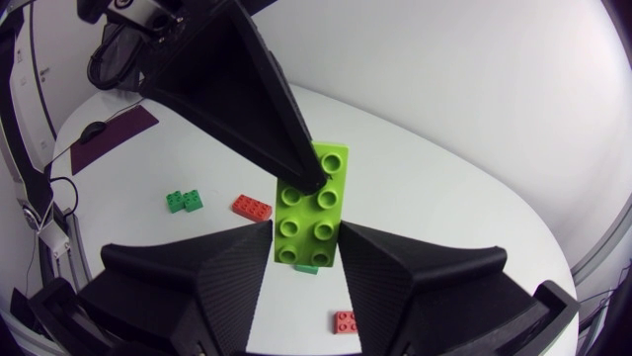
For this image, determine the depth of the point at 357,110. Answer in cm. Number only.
75.0

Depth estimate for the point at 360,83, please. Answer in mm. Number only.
718

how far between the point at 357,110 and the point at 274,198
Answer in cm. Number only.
48.3

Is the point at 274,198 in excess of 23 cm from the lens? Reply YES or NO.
YES

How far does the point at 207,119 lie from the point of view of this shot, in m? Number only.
0.082

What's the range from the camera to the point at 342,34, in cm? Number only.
65.7

